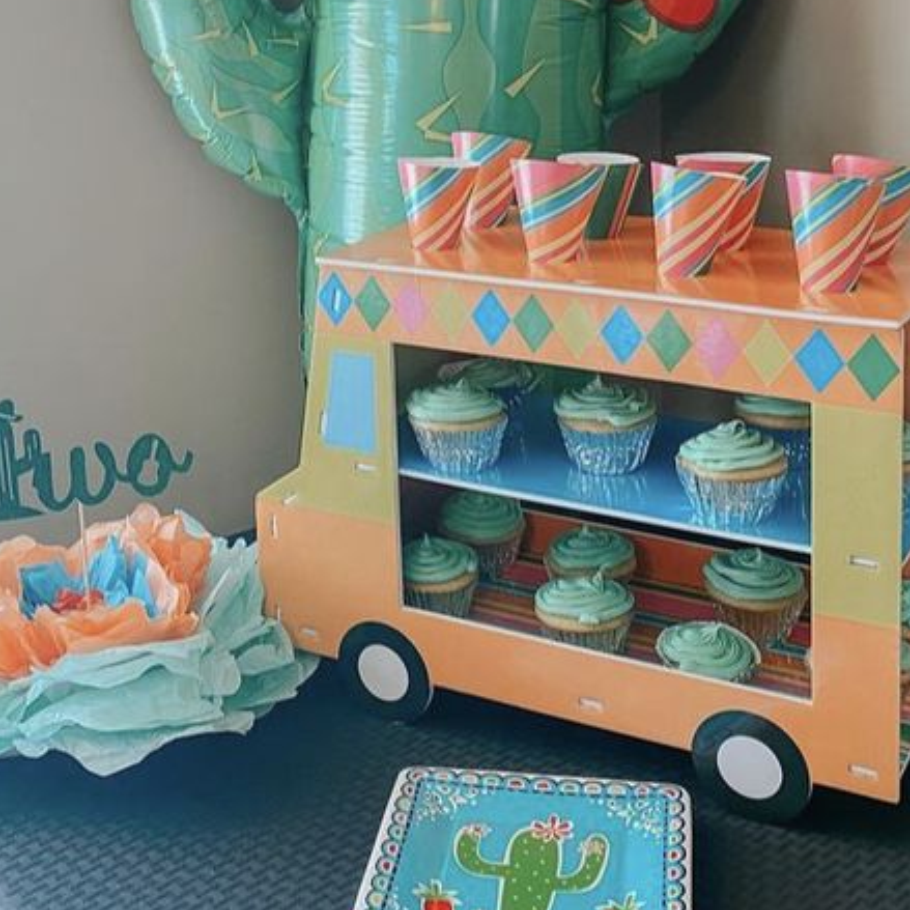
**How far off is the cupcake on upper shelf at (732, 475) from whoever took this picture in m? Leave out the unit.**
1.48

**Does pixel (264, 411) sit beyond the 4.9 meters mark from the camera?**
Nope.

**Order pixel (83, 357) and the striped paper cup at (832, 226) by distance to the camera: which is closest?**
striped paper cup at (832, 226)

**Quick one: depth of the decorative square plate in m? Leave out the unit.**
1.38

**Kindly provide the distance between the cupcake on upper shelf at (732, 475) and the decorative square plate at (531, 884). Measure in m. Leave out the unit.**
0.29

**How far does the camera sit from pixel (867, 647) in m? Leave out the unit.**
1.42

